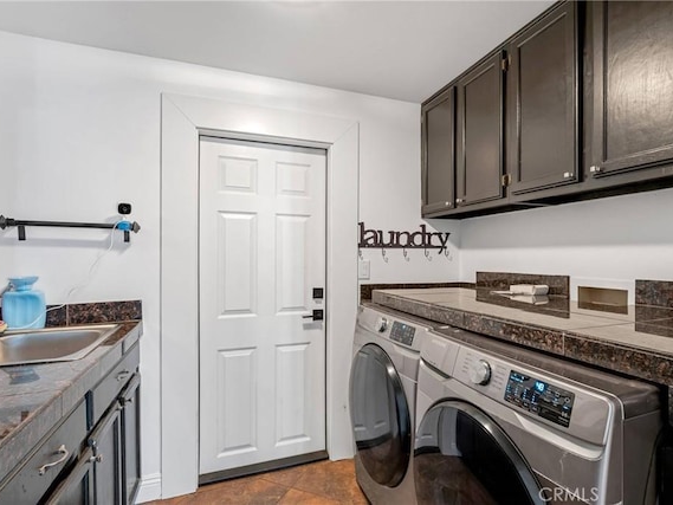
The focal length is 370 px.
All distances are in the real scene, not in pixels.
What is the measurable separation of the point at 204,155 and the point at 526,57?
68.0 inches

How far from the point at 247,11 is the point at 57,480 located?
5.72 ft

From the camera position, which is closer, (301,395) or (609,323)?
(609,323)

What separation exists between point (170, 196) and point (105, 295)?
59cm

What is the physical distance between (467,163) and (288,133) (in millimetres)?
1061

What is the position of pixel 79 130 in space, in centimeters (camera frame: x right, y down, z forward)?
(-126, -60, 187)

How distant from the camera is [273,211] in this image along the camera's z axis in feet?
7.37

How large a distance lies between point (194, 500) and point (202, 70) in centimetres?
230

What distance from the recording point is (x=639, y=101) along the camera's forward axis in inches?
45.9

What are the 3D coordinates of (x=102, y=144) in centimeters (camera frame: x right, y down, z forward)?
(-117, -54, 190)

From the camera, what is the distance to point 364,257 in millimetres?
2345

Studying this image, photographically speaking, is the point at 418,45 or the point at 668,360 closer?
the point at 668,360

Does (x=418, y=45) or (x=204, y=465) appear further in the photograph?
(x=204, y=465)

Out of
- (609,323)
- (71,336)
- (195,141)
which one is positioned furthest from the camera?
(195,141)

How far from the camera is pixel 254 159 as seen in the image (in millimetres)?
2222

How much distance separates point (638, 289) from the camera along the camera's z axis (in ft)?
4.86

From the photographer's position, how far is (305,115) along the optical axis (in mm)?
2220

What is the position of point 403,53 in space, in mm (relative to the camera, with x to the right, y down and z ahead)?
(351, -1023, 1868)

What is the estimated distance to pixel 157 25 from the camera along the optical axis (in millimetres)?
1700

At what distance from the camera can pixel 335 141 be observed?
7.46 ft

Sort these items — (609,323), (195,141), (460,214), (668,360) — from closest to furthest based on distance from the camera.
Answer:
(668,360), (609,323), (195,141), (460,214)

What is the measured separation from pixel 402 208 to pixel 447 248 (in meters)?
0.45

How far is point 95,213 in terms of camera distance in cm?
189
